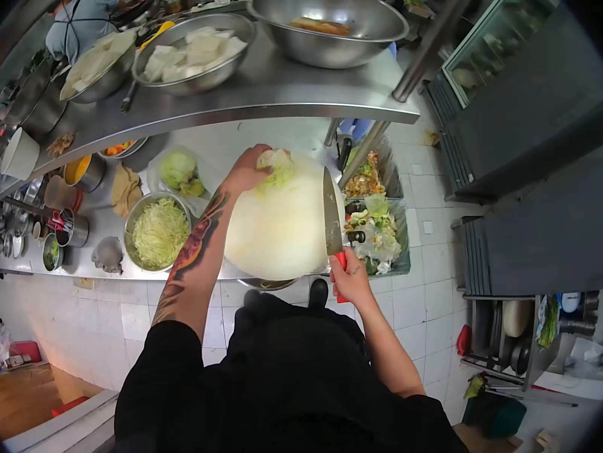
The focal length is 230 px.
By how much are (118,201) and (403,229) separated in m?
1.185

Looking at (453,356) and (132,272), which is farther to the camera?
(453,356)

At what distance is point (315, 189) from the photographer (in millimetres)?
637

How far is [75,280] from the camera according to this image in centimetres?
105.5

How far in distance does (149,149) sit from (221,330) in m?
1.145

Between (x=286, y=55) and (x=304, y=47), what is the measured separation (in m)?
0.035

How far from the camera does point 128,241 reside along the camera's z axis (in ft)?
1.959

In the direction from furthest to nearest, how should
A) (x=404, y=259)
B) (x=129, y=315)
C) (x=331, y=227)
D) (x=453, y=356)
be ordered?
(x=453, y=356) → (x=129, y=315) → (x=404, y=259) → (x=331, y=227)

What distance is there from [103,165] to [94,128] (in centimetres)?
53.0

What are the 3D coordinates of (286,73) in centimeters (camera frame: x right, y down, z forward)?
(-2.4, -27.5, 35.2)

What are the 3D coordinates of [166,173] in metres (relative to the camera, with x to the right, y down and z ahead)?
(-0.418, -0.168, 0.623)

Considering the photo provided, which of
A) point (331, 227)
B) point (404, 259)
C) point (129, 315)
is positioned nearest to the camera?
point (331, 227)

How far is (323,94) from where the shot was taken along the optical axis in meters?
0.359

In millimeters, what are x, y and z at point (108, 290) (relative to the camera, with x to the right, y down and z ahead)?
(-1355, 445, 1177)

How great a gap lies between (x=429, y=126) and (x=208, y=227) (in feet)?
6.797

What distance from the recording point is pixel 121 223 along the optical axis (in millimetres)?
665

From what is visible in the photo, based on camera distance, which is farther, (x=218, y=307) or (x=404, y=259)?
(x=218, y=307)

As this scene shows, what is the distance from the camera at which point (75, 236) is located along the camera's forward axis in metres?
0.609

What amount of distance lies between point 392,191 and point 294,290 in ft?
2.807

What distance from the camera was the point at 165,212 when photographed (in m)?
0.624

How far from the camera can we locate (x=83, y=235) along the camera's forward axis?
60.5 centimetres

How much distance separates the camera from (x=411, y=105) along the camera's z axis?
297 mm
